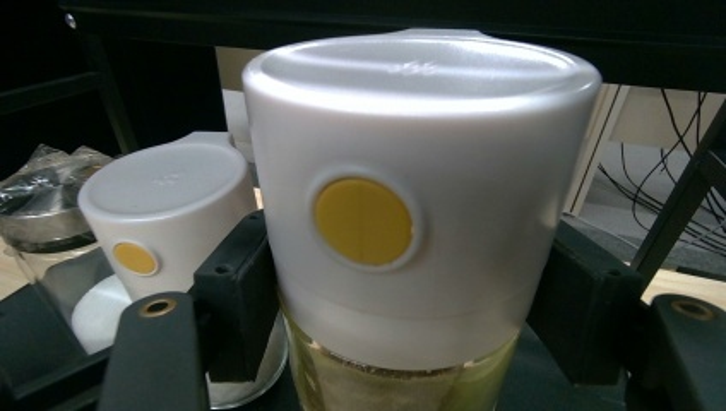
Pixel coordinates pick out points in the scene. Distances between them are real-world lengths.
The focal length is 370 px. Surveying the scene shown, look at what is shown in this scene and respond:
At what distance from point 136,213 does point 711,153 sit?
23.9 cm

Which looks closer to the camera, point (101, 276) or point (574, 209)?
point (101, 276)

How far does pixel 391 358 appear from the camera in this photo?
0.06m

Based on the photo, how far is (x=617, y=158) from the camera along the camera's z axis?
6.132ft

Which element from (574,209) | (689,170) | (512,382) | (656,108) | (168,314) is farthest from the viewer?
(574,209)

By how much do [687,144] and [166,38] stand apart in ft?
5.13

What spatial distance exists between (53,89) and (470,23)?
0.900 feet

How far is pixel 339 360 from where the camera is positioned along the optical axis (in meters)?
0.07

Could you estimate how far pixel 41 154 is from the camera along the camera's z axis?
185 millimetres

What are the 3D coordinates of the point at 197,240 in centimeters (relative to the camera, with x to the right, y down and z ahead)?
(-5.7, 1.2, 12.9)

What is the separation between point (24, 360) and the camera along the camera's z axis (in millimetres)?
218

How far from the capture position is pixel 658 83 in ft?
0.53

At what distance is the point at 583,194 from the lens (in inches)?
56.57

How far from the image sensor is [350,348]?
0.06 m

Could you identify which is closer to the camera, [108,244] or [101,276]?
[108,244]

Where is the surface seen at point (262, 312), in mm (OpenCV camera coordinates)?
(-20, 21, 75)

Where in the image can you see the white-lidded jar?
(411, 213)

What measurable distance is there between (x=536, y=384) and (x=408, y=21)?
20.8cm
